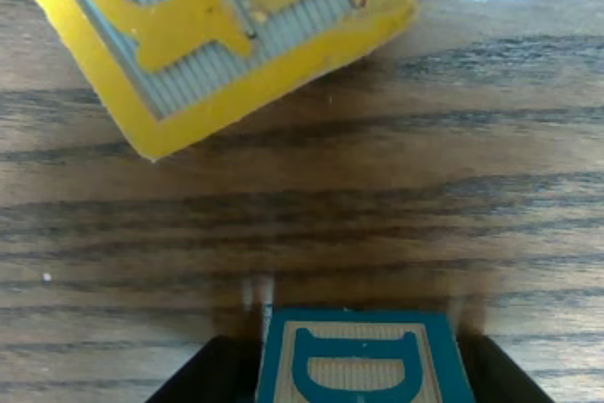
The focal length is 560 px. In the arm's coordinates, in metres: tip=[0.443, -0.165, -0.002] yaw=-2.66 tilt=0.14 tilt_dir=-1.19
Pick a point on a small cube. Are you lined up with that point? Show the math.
Small cube: at (368, 386)
Where the gripper would land: (333, 359)
Gap right in the image ~ 0.005 m
Gap up in the image ~ 0.010 m, after correcting for the viewing angle (in raw pixels, the point is below the landing spot)
Image right, in the arm's axes = (cos(yaw), sin(yaw)) = (cos(-2.66), sin(-2.66)) = (-0.886, -0.463)
Image up, in the arm's axes = (-sin(yaw), cos(yaw)) = (0.463, -0.886)
Move = gap right * image right + gap up * image up = 0.005 * (-0.886, -0.463) + 0.010 * (0.463, -0.886) = (0.000, -0.011) m
New position = tip + move = (0.443, -0.165) + (0.000, -0.011) = (0.443, -0.176) m
Length of the move = sqrt(0.000**2 + (-0.011)**2) = 0.011 m
Lined up (within 0.02 m)? 0.011 < 0.02, so yes
